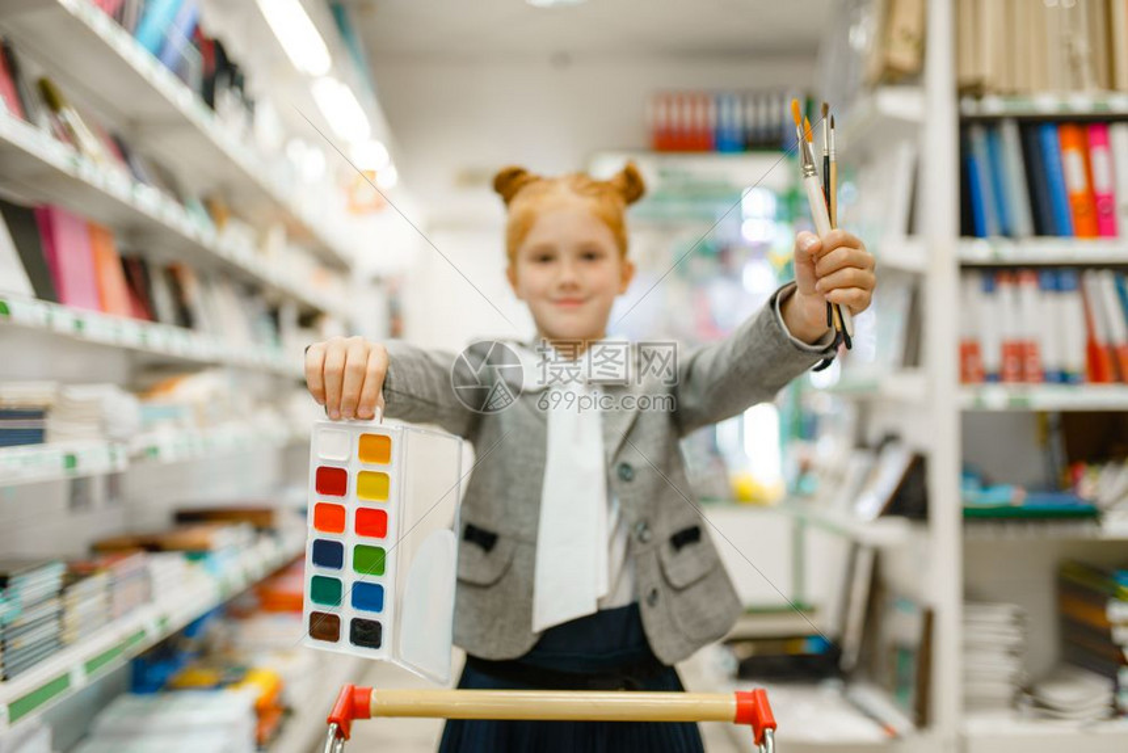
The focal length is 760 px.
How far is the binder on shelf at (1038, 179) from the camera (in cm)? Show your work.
Edges: (1027, 123), (1045, 236)
Real size ≈ 30.2 cm
Size in pixels = √((1045 − 1027)² + (236 − 123)²) = 114 px
Depth = focal length × real size / size in pixels = 760 × 30.2 / 114 = 201.3 cm
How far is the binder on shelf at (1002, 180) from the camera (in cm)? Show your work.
Edges: (991, 125), (1008, 236)
Real size ≈ 30.0 cm
Size in pixels = √((1008 − 991)² + (236 − 125)²) = 112 px
Depth = focal length × real size / size in pixels = 760 × 30.0 / 112 = 203.6 cm
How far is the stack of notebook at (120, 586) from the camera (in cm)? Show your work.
Edges: (101, 557), (118, 618)
Real size ≈ 12.4 cm
Size in pixels = √((118 − 101)² + (618 − 557)²) = 63 px
Depth = focal length × real size / size in pixels = 760 × 12.4 / 63 = 149.6 cm
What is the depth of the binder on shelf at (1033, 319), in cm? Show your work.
Edges: (1030, 270), (1035, 383)
Real size ≈ 29.8 cm
Size in pixels = √((1035 − 1030)² + (383 − 270)²) = 113 px
Depth = focal length × real size / size in pixels = 760 × 29.8 / 113 = 200.4 cm
